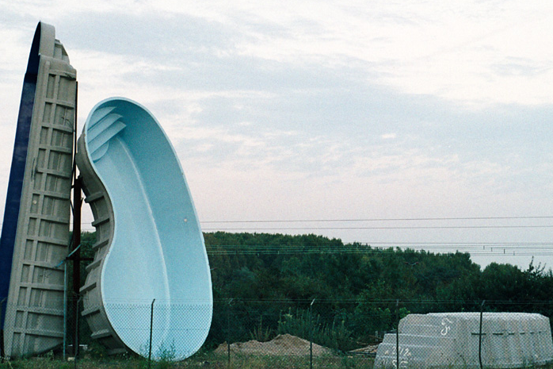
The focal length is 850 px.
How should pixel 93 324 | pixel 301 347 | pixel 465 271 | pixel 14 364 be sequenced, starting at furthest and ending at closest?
pixel 465 271
pixel 301 347
pixel 93 324
pixel 14 364

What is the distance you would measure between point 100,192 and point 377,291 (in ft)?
99.1

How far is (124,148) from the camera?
31.3 m

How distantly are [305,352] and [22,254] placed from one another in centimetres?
1111

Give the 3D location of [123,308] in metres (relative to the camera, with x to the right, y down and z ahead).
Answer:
(-4.97, 4.01, 27.80)

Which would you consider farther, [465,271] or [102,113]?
[465,271]

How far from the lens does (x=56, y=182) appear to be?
29.6 meters

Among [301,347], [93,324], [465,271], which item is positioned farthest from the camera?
[465,271]

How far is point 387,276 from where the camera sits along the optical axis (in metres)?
72.4

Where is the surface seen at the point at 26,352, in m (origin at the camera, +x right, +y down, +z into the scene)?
(-8.18, 5.50, 28.20)

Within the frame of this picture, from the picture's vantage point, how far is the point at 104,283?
2786 cm

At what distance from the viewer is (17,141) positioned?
97.0ft

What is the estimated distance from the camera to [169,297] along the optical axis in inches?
1189

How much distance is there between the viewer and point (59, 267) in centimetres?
2933

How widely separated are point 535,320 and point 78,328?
15.5 metres

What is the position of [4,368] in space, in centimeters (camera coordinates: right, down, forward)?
(-594, 402, 1883)

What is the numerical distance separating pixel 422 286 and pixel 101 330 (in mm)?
52879

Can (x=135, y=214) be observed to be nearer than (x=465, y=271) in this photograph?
Yes

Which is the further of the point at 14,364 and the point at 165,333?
the point at 165,333

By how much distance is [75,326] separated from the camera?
28.7 m

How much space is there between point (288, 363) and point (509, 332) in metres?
7.05

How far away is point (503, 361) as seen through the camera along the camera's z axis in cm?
2602

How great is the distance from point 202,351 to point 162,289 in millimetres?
3691
